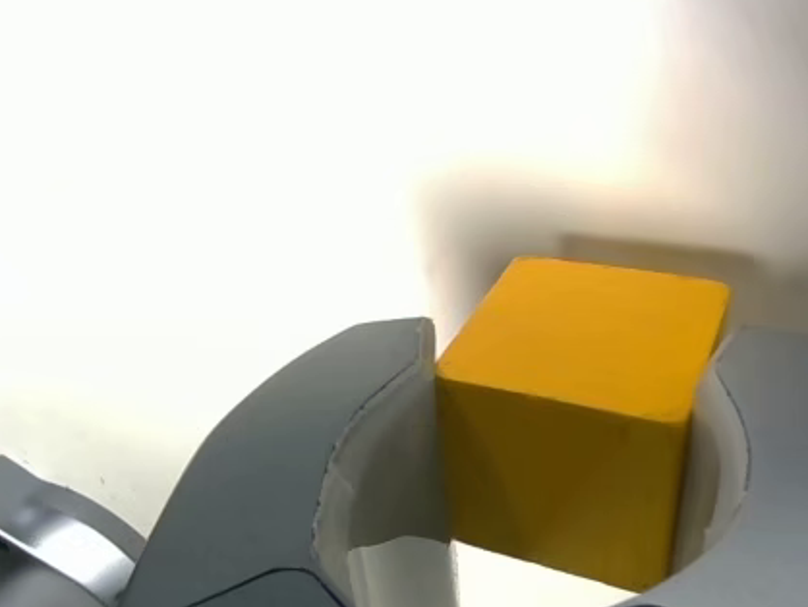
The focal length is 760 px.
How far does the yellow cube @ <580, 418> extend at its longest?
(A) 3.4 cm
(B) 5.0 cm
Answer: B
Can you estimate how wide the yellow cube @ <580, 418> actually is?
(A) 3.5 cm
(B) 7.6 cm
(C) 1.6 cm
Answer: A
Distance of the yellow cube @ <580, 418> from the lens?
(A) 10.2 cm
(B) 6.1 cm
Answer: A
